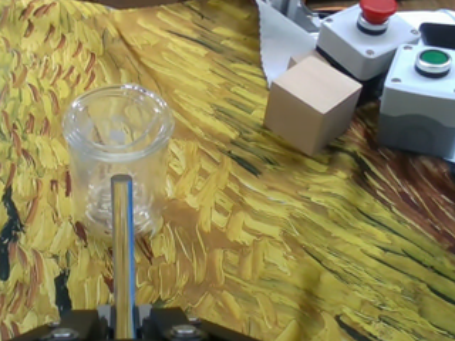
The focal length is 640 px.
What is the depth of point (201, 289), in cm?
50.7
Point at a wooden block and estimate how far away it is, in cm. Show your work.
Position in the image: (312, 101)
Endpoints: (287, 141), (333, 69)
Apparent size = √((333 - 287)² + (141 - 69)²) = 85 px
Real size ≈ 7.9 cm
Depth = focal length × real size / apparent size = 640 × 7.9 / 85 = 59.5 cm
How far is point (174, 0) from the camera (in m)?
1.781
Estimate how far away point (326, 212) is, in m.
0.562
